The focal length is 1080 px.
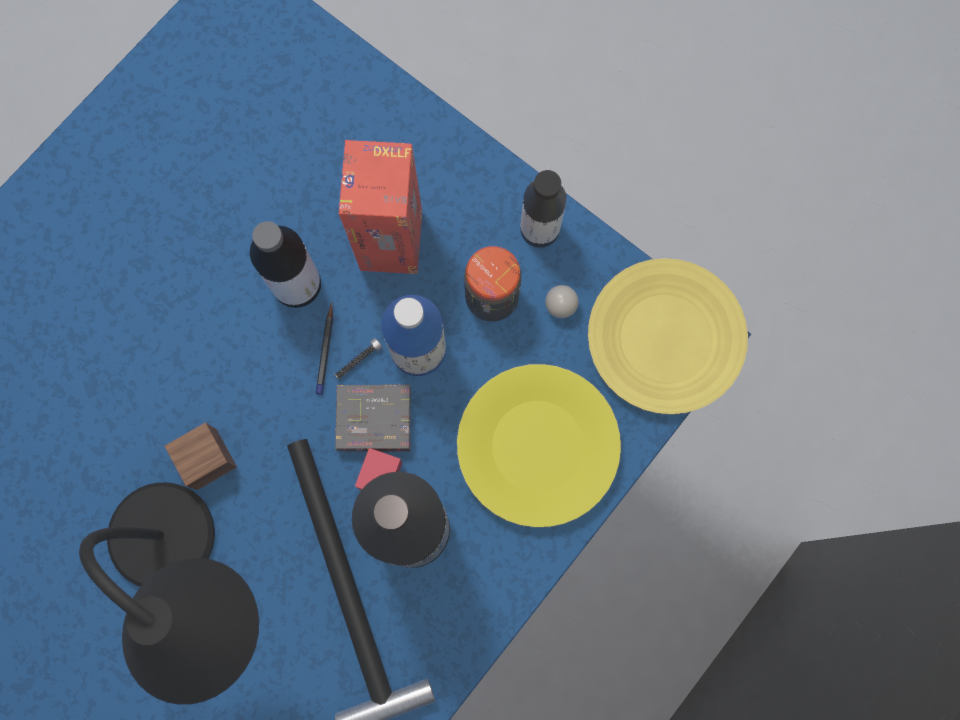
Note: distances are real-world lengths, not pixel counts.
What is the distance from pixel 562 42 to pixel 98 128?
46.75 inches

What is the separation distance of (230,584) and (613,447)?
0.48 meters

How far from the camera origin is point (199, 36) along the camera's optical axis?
4.549ft

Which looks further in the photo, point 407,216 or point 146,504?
point 146,504

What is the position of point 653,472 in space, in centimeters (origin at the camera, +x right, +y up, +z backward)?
(33.7, -21.8, -209.0)

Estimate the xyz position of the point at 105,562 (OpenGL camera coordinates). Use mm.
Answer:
(-435, -235, -1251)

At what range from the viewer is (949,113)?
2242 mm

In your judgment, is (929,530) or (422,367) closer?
(422,367)

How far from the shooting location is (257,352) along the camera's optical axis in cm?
130.2

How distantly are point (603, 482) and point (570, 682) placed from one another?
2.910 feet

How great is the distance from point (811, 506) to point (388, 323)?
1.22m

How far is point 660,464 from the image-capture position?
6.866 ft

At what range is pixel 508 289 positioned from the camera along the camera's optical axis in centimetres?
120.6

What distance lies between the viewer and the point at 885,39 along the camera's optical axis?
227.6 cm

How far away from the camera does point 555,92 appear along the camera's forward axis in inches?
88.65

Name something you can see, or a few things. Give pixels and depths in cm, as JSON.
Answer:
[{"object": "box", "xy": [381, 205], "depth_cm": 111.9}, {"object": "pencil", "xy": [324, 351], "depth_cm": 129.3}]

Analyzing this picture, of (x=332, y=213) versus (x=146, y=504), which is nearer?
(x=146, y=504)

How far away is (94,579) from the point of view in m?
0.89
